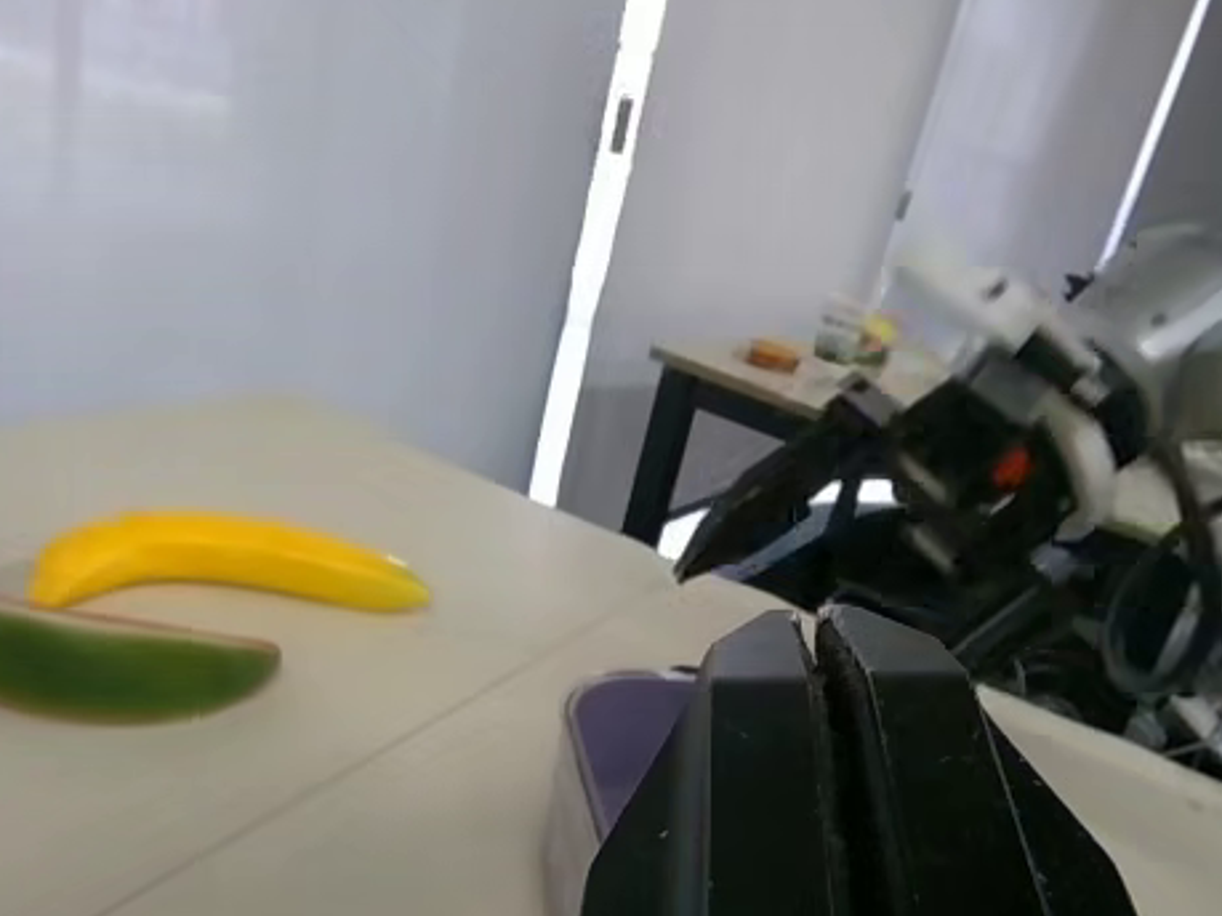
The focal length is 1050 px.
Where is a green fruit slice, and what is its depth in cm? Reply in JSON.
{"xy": [22, 656], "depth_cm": 40.3}
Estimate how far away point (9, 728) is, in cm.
39.9
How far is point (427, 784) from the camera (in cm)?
43.5
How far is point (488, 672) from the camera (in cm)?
53.1
